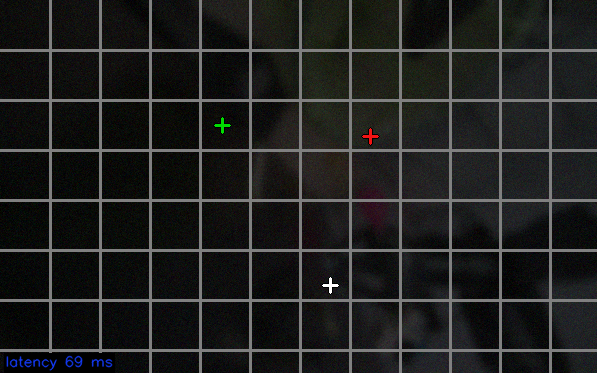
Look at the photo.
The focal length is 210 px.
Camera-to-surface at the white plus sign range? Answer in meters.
0.324 metres
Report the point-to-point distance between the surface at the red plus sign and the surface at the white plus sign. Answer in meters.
0.217 metres
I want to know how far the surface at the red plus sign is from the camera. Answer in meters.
0.283 metres
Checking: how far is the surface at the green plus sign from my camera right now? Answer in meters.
0.246 metres
